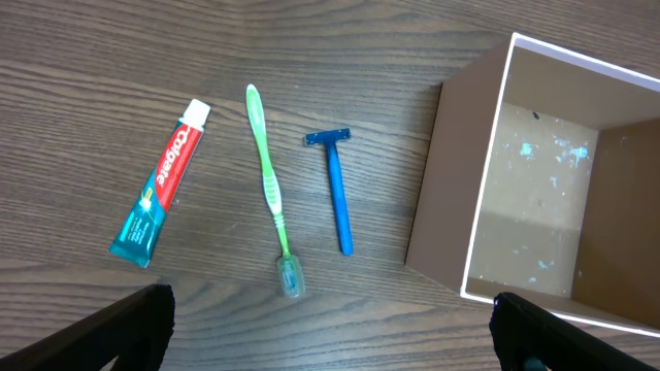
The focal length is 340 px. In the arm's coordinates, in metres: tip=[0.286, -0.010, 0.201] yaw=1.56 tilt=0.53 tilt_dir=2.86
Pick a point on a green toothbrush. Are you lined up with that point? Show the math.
Green toothbrush: pixel (290, 268)
Where the gripper would land: (292, 236)
Offset right in the image ≈ -0.003 m
Offset up in the image ≈ -0.025 m
Image right, in the arm's axes = (cos(yaw), sin(yaw)) = (cos(1.56), sin(1.56)) = (0.011, 1.000)
Image up, in the arm's axes = (-sin(yaw), cos(yaw)) = (-1.000, 0.011)
Move = offset right × image right + offset up × image up = -0.003 × (0.011, 1.000) + (-0.025) × (-1.000, 0.011) = (0.025, -0.003) m
Goal = tip + move = (0.286, -0.010) + (0.025, -0.003) = (0.311, -0.013) m
Length of the move = √(0.025² + (-0.003)²) = 0.025 m
Lined up (within 0.02 m)? 0.025 ≥ 0.02, so no
